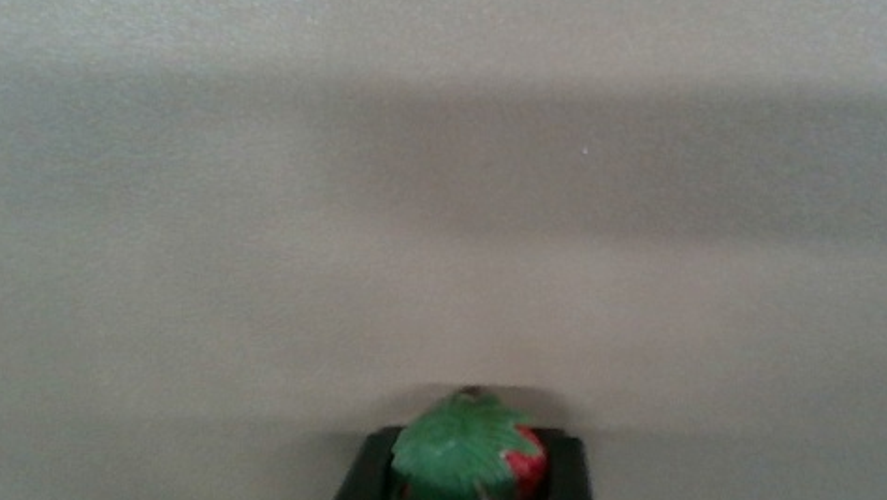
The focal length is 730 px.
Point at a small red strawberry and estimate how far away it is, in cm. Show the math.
Location: (472, 467)
Endpoints: (397, 474), (545, 474)
Size in the image = 545 - 397 = 148 px
Real size ≈ 2.9 cm
Depth = focal length × real size / size in the image = 730 × 2.9 / 148 = 14.3 cm
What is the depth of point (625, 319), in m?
0.149
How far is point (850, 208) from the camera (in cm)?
14.3
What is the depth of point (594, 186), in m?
0.142
